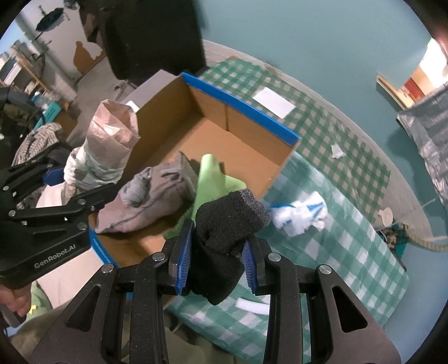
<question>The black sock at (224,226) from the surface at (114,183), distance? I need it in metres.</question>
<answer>0.114 metres.</answer>
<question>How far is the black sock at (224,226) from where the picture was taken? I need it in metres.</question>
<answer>0.093 metres.</answer>
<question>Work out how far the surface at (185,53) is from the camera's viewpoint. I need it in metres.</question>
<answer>0.903 metres.</answer>
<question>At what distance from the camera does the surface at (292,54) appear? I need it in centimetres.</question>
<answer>60.7 centimetres.</answer>
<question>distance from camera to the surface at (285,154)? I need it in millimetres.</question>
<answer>260 millimetres.</answer>
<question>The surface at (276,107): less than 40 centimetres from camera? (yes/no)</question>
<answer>No.</answer>
